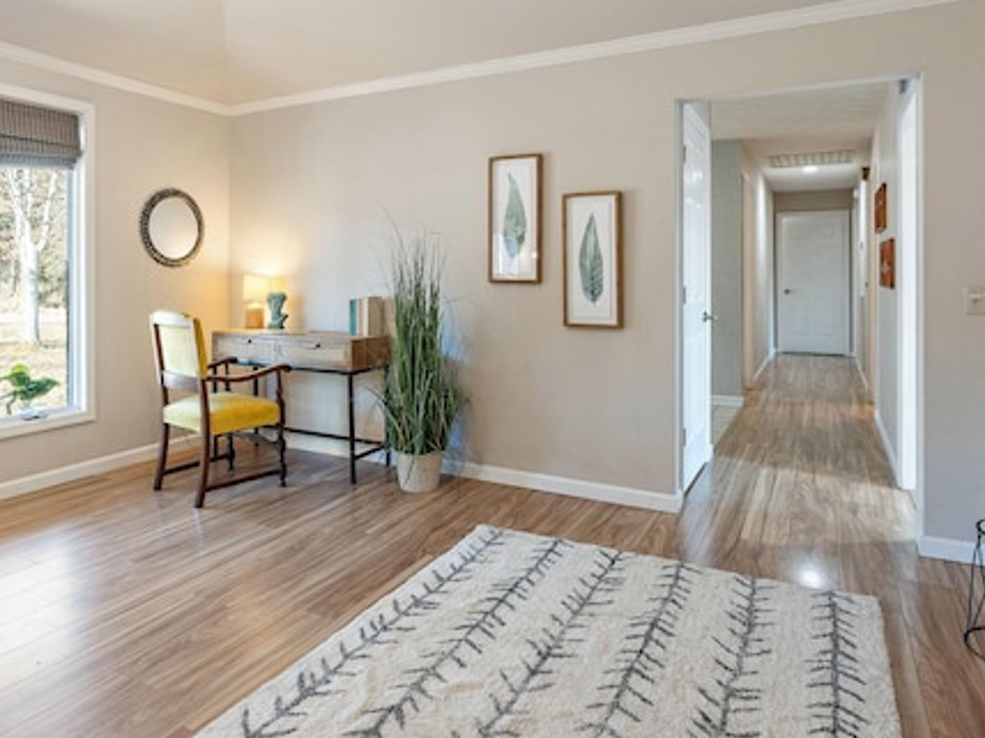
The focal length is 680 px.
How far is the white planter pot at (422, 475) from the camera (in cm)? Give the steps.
Edges: (395, 469), (442, 469)
Actual span ≈ 27.0 cm
Apparent span = 442 − 395 = 47 px
Distance from the camera = focal length × actual span ÷ apparent span = 680 × 27.0 ÷ 47 = 390.6 cm
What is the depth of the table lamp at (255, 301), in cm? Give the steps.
Edges: (255, 274), (252, 329)
Actual span ≈ 38.7 cm
Apparent span = √((255 − 252)² + (329 − 274)²) = 55 px
Distance from the camera = focal length × actual span ÷ apparent span = 680 × 38.7 ÷ 55 = 478.5 cm
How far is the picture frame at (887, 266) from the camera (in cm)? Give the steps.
Edges: (886, 239), (887, 288)
Actual span ≈ 33.7 cm
Apparent span = √((887 − 886)² + (288 − 239)²) = 49 px
Distance from the camera = focal length × actual span ÷ apparent span = 680 × 33.7 ÷ 49 = 467.7 cm
